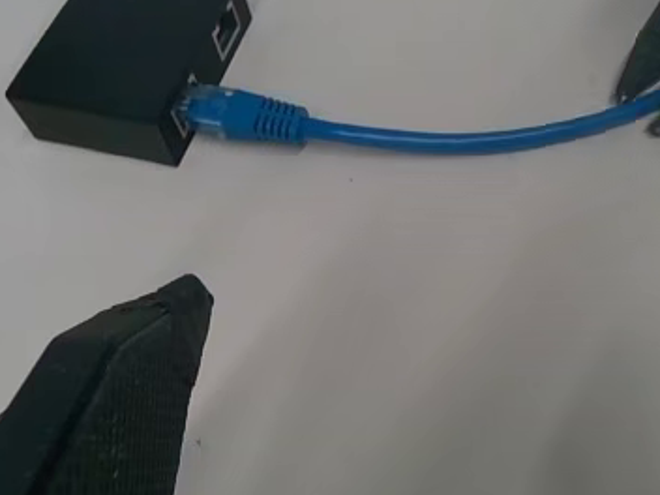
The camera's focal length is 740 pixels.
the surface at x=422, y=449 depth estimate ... 0.151 metres
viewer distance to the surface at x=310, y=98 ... 0.201 metres
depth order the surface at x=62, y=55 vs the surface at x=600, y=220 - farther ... the surface at x=62, y=55
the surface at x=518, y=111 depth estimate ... 0.188 metres
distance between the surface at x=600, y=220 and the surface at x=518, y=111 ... 0.038 metres
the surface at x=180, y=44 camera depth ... 0.194 metres
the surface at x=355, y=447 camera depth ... 0.153 metres
